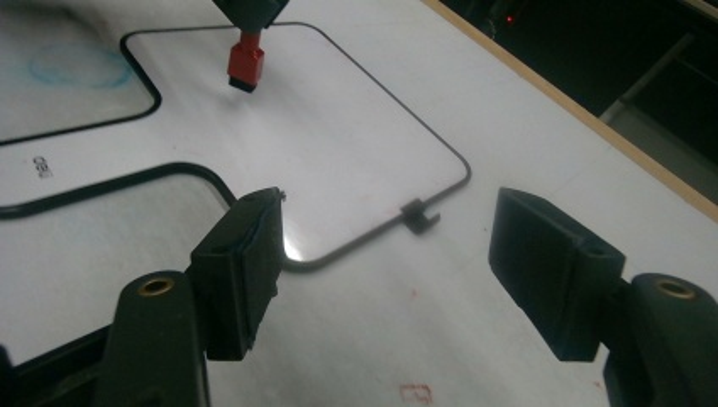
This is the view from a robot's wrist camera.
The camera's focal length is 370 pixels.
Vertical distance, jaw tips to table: 7 cm
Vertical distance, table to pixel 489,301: 0 cm
